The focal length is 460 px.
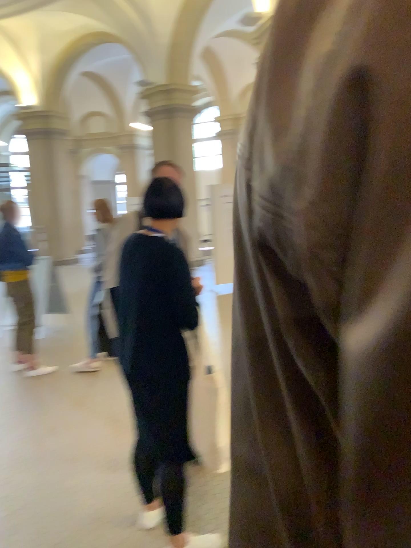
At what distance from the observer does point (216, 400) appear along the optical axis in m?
1.86

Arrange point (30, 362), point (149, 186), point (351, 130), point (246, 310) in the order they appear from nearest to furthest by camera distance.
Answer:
1. point (351, 130)
2. point (246, 310)
3. point (149, 186)
4. point (30, 362)

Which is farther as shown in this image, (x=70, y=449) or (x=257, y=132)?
(x=70, y=449)

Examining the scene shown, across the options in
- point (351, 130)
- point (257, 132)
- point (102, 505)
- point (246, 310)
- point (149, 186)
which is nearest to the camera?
point (351, 130)

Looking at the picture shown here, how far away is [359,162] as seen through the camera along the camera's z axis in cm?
17

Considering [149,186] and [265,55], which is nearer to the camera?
[265,55]

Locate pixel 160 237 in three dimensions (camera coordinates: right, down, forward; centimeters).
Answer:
(-18, -14, 184)

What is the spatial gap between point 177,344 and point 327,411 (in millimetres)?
1690

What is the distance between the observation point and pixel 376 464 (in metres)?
0.16

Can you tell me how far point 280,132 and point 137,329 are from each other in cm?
170

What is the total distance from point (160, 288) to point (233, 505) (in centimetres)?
148

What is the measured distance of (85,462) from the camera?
2.75 metres

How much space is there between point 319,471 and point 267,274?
0.09 m

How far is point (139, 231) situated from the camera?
191 cm

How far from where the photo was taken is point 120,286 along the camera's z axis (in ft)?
6.30

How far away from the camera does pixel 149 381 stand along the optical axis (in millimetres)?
1858

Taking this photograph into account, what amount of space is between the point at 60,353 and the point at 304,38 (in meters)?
5.16

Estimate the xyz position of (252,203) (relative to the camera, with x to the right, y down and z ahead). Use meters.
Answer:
(0.02, -0.03, 0.18)

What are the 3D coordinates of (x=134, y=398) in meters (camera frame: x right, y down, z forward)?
(-0.30, 0.53, 1.94)

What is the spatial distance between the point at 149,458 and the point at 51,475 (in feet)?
3.22

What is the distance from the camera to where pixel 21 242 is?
14.2 ft

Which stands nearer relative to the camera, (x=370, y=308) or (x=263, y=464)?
(x=370, y=308)

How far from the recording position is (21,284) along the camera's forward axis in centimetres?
434
